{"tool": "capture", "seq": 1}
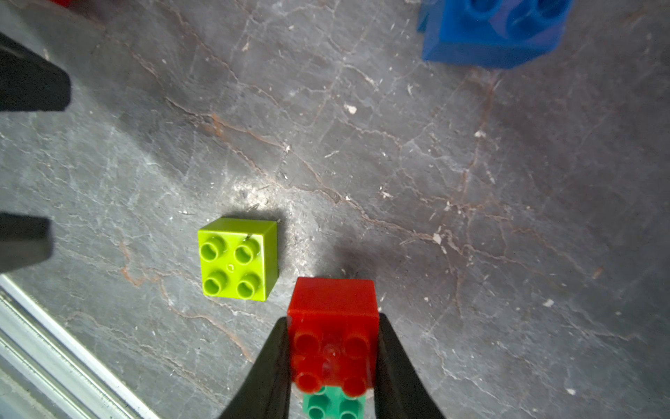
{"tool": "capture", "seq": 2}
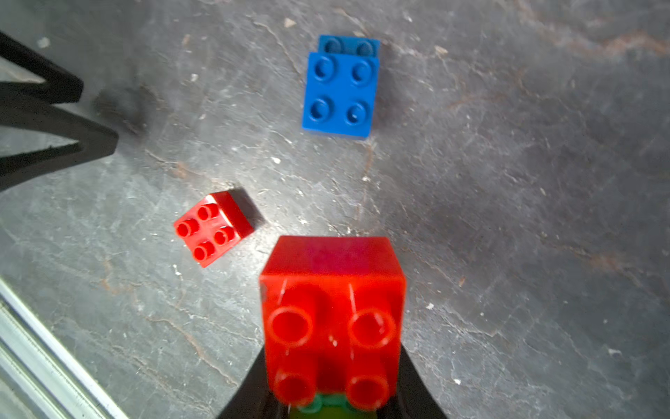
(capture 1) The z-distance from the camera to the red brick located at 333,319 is 8.3 centimetres.
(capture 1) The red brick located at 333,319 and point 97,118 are 14.9 centimetres apart.
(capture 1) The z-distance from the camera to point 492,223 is 11.2 centimetres.
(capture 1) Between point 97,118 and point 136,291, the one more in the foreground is point 97,118.
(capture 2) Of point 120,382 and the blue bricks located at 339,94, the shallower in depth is the blue bricks located at 339,94.
